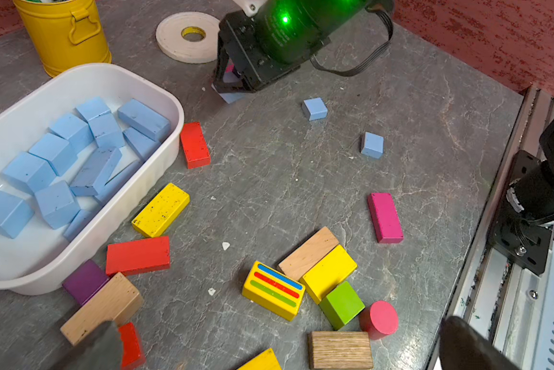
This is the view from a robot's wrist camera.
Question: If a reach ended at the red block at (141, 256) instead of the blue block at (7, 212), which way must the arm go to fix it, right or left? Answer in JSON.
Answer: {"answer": "left"}

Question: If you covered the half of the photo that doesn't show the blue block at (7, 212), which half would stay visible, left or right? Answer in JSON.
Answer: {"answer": "left"}

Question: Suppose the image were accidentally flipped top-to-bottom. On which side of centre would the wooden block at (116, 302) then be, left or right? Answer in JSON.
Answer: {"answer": "left"}

